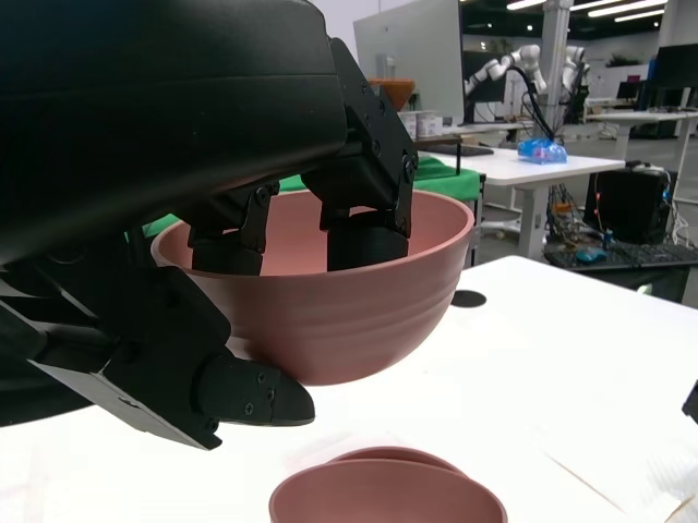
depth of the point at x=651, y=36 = 459 cm
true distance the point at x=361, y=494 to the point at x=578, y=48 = 294 cm
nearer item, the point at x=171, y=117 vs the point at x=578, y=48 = The point at x=171, y=117
